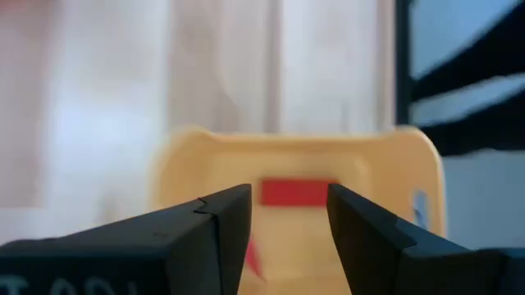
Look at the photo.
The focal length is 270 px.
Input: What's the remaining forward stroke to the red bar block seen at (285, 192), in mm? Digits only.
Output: 126
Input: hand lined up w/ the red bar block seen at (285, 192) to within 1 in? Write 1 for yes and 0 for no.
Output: 0
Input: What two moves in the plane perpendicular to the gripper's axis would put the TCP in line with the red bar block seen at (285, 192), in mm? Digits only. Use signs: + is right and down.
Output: 8, 68
